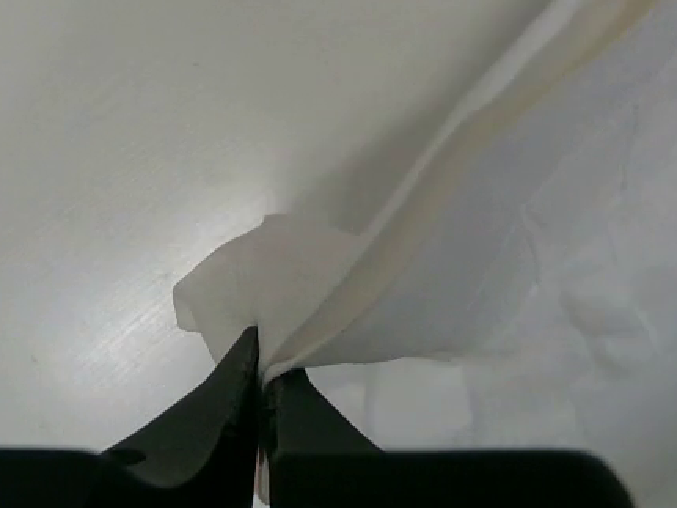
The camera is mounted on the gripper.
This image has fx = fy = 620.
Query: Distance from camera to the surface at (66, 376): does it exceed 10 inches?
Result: yep
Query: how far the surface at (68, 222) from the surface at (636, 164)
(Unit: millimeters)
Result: Around 352 millimeters.
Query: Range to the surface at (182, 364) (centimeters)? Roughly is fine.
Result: Approximately 39 centimeters.
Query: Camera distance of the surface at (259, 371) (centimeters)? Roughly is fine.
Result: Close to 11 centimeters.
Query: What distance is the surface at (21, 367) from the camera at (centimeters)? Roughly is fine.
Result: The camera is 38 centimeters from the surface at (21, 367).
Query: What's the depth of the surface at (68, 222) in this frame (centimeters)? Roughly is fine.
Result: Looks like 38 centimeters.
